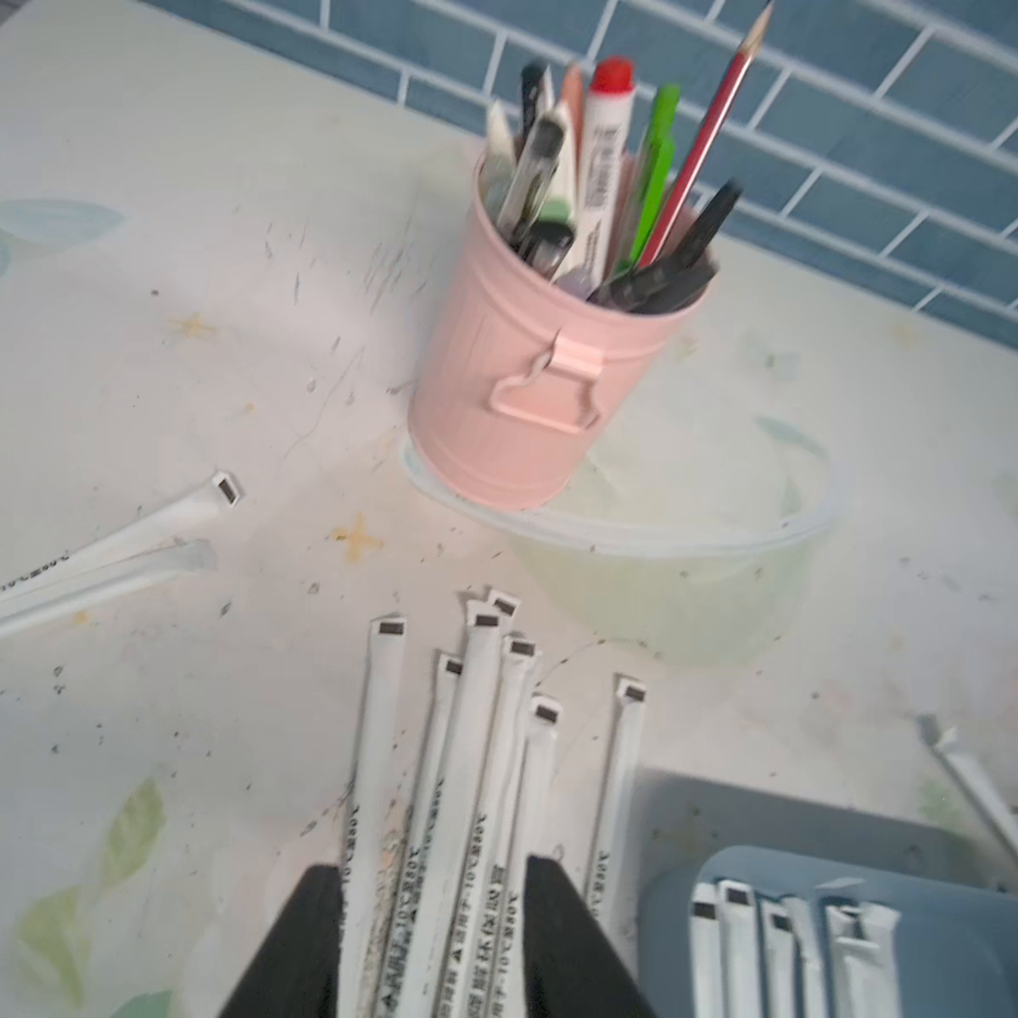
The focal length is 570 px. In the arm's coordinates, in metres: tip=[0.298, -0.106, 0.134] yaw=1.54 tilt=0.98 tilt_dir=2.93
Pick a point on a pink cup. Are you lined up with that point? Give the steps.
Pink cup: pixel (536, 362)
Where the gripper would land, going straight down: (336, 869)
Gap right in the picture ≈ 0.048 m
Gap up in the picture ≈ 0.147 m
Picture right, in the arm's axes = (cos(yaw), sin(yaw)) = (cos(1.54), sin(1.54)) = (0.031, 1.000)
Picture up, in the arm's axes = (-sin(yaw), cos(yaw)) = (-1.000, 0.031)
Move = gap right × picture right + gap up × picture up = 0.048 × (0.031, 1.000) + 0.147 × (-1.000, 0.031) = (-0.146, 0.053) m
New position = tip + move = (0.298, -0.106) + (-0.146, 0.053) = (0.152, -0.053) m
Distance to move = √((-0.146)² + 0.053²) = 0.155 m
Lined up (within 0.02 m)? 0.155 ≥ 0.02, so no
